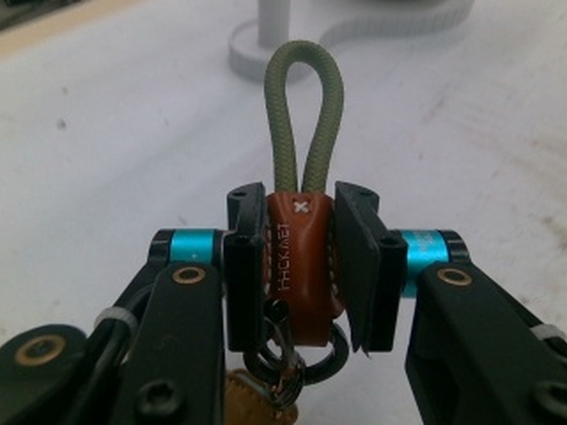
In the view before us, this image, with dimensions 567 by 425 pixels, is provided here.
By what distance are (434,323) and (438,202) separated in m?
0.129

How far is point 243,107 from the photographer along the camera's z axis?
0.225m

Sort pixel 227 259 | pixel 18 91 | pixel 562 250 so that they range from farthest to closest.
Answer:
pixel 18 91 → pixel 562 250 → pixel 227 259

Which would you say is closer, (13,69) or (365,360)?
(365,360)

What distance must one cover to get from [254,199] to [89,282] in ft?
0.308

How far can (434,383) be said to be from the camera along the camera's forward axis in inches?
2.91

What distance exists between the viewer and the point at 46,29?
0.908ft

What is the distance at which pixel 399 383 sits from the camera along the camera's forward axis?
134 mm

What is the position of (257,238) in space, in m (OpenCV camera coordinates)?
(-0.005, 0.005, 0.080)

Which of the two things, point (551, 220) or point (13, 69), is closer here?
point (551, 220)

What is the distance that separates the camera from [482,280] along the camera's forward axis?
74 mm

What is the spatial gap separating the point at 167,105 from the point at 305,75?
0.089 m

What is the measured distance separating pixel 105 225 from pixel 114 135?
6.2cm

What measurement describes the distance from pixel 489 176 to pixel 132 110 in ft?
0.649

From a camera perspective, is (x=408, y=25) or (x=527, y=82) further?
(x=408, y=25)

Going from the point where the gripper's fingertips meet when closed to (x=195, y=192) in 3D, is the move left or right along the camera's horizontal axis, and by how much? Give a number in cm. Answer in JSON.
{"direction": "left", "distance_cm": 4.6}

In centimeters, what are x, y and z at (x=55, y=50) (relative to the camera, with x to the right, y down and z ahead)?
(-15.6, -11.1, 25.5)

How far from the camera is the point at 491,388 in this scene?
50mm

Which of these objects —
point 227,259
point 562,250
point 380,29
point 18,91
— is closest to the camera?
point 227,259

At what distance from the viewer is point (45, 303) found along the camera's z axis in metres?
0.144

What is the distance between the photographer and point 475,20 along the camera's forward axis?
0.314 m

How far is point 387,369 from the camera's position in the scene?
137 millimetres

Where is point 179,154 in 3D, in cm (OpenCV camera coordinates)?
(-5.4, -3.0, 19.8)

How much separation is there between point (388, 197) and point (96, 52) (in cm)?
21.6

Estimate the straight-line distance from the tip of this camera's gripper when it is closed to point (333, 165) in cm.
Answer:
9.2

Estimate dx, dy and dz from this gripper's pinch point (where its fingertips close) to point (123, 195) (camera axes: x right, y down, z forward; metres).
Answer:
(-0.080, -0.015, 0.065)

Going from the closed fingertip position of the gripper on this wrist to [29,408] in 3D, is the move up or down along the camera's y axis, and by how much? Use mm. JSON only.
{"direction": "down", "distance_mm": 17}
